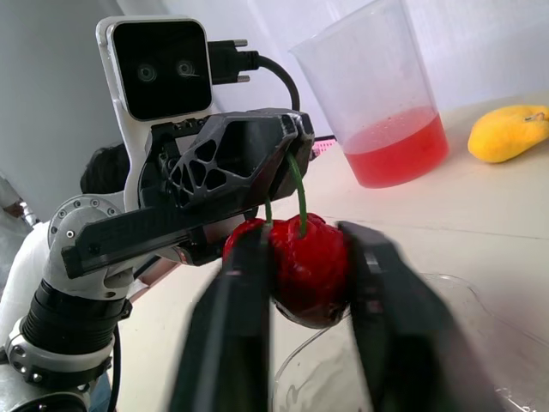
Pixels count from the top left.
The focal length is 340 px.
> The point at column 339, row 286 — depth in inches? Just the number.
3.2
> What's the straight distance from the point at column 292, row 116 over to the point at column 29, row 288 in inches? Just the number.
10.1
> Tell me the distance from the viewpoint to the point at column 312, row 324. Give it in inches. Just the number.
3.3
